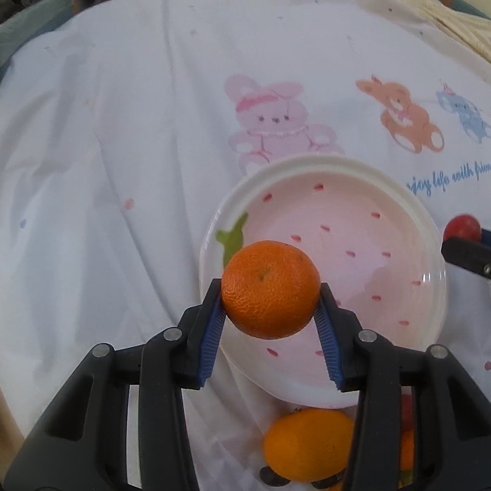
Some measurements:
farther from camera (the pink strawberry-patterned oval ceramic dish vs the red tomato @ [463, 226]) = The pink strawberry-patterned oval ceramic dish
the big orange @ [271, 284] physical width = 0.041 m
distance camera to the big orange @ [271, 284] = 0.095 m
